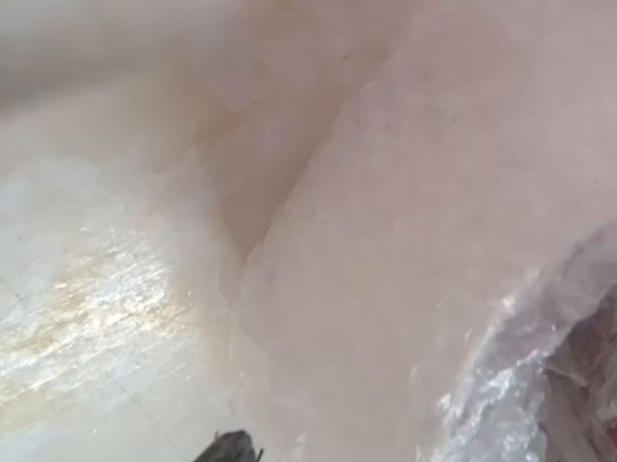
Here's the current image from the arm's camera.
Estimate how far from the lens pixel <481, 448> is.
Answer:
About 4.6 in
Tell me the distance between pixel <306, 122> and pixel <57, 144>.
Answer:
About 2.1 in
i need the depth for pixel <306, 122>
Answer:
About 6.7 in
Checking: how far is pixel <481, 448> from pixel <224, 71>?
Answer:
About 3.8 in
